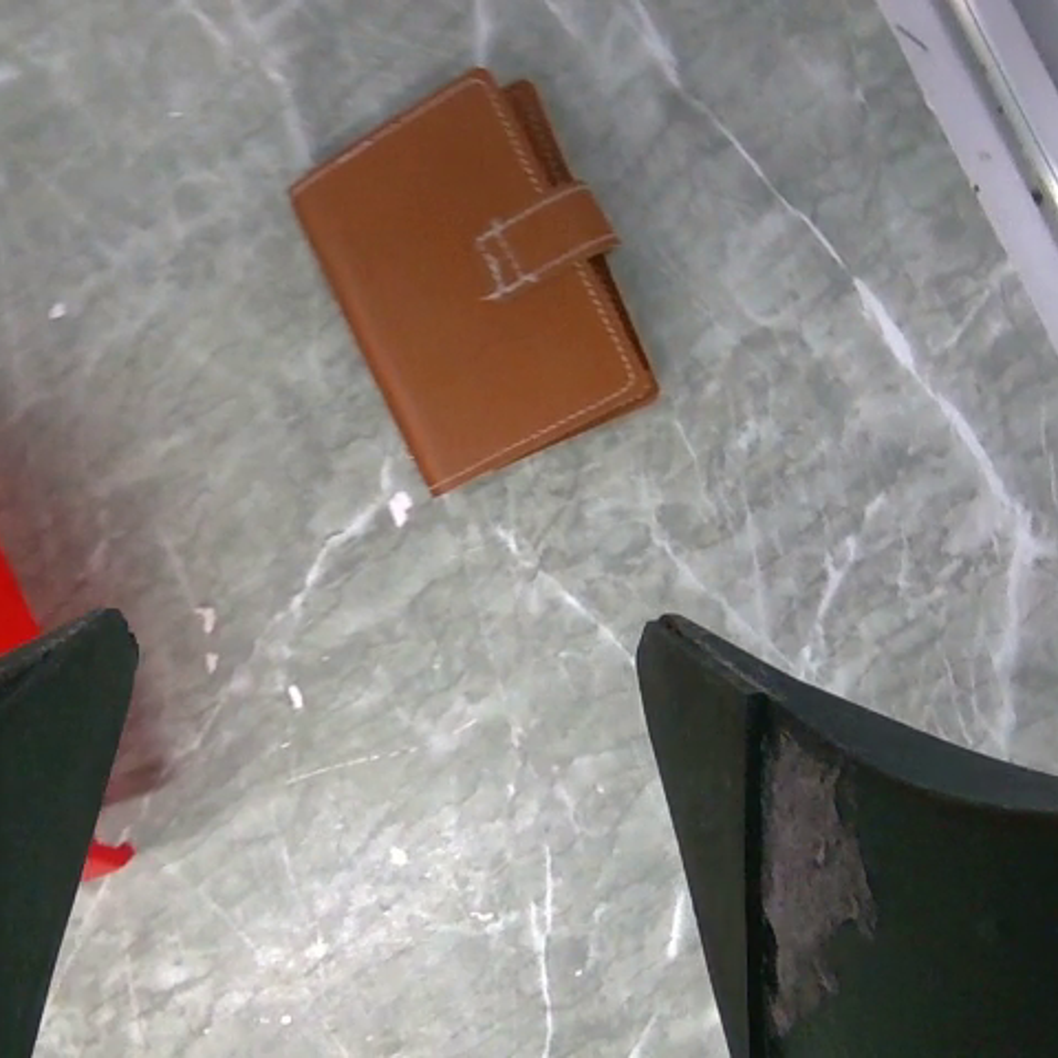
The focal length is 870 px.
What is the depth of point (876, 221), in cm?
25.6
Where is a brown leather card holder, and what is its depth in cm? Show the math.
Position in the image: (457, 236)
Opposite edges: (401, 114), (559, 437)
Size in the image = √((559 - 401)² + (437 - 114)²) = 360 px
Actual size ≈ 10.4 cm
Depth = focal length · actual size / size in the image = 870 · 10.4 / 360 = 25.1 cm
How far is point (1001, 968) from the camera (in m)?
0.06
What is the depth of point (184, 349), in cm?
28.8
